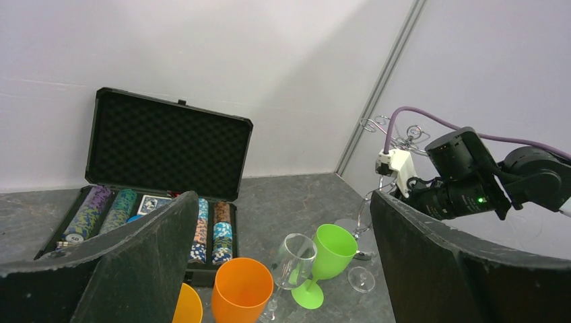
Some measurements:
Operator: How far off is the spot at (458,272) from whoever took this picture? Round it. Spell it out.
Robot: Seven centimetres.
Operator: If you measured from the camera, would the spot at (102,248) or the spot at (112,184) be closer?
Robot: The spot at (102,248).
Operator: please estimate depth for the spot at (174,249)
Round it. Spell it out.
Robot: Twelve centimetres.
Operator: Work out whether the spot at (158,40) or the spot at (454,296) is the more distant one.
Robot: The spot at (158,40).
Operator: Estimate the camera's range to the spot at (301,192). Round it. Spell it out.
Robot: Ninety-seven centimetres.
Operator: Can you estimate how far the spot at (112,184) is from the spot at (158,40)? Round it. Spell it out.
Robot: Thirty-three centimetres.
